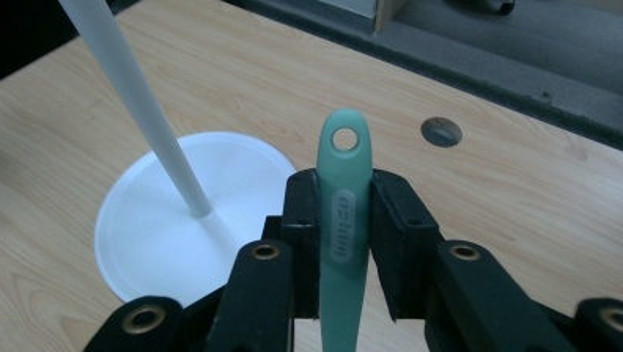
Operator: I'm trying to figure out how much farther back the spot at pixel column 208, row 55 is than the pale green spatula at column 343, row 223. Any idea?
Robot: 40.2 cm
Operator: Range to the spot at pixel column 560, row 77?
Robot: 133.7 cm
Operator: What distance is there between the spot at pixel column 560, row 77 and the spot at pixel column 287, row 58?
Robot: 134.4 cm
